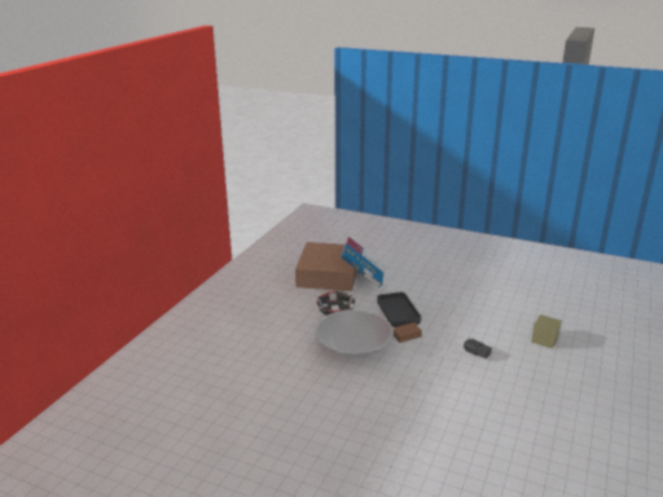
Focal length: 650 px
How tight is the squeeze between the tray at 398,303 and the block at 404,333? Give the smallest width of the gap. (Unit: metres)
around 0.010 m
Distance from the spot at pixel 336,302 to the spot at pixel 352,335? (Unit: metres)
around 0.094 m
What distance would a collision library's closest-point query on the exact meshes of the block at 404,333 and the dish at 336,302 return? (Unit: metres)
around 0.077 m
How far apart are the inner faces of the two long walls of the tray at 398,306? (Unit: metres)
around 0.041 m
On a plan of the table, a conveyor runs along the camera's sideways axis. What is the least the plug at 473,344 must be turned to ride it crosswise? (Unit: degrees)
around 46°
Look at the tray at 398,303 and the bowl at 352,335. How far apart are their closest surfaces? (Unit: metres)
around 0.019 m
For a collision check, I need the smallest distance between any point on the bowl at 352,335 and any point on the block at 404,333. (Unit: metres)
around 0.009 m
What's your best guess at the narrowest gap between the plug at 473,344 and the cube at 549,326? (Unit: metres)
around 0.069 m
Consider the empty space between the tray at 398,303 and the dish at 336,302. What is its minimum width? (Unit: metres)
around 0.035 m
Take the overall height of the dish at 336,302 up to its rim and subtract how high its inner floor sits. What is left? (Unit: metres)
around 0.010 m
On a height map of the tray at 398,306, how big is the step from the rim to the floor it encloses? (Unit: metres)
around 0.008 m
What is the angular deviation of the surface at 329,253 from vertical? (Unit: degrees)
around 90°
